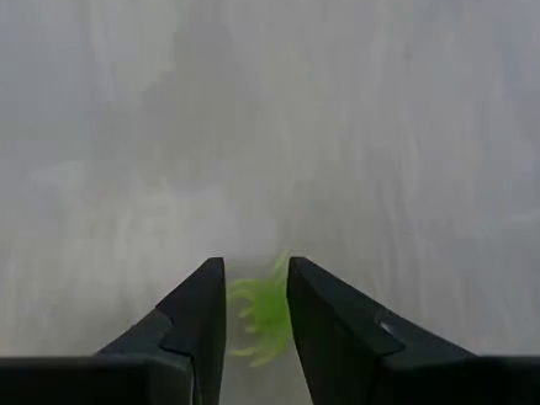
Along the gripper frame's vertical axis, how far is the light green trinket at 255,328 from where the gripper points?
=> down by 1.6 cm
depth from camera for the light green trinket at 255,328
=> 11.4 cm
